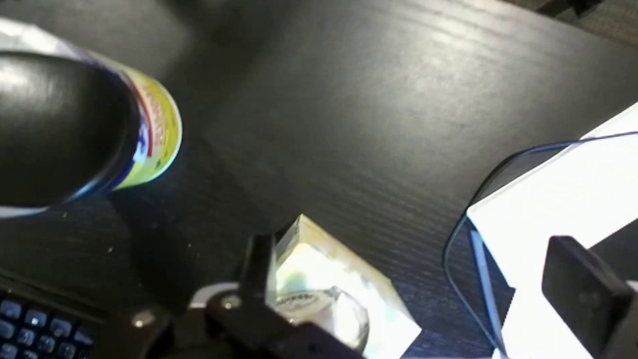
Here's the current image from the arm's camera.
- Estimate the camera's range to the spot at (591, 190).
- 48.5 centimeters
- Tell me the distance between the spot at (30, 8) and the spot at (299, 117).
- 26.2 centimeters
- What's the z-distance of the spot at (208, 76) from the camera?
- 47.0 centimeters
